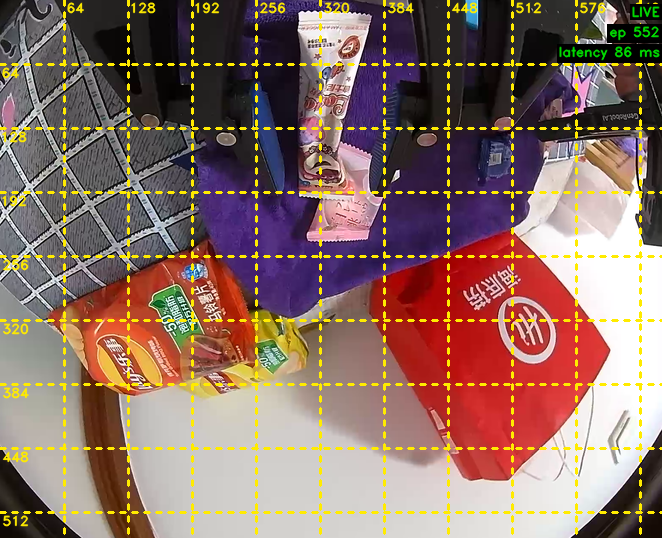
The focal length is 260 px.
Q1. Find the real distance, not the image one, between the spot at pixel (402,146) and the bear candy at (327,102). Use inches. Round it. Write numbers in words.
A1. two inches

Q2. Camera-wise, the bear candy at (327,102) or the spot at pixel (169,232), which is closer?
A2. the bear candy at (327,102)

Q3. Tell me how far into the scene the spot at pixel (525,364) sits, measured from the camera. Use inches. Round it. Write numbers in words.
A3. eight inches

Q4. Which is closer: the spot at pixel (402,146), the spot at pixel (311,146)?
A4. the spot at pixel (402,146)

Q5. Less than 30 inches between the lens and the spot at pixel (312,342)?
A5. yes

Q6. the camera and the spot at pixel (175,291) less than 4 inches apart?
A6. no

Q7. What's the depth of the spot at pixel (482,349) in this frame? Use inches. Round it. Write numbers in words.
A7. eight inches

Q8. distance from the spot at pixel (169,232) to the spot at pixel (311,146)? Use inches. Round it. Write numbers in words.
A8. four inches

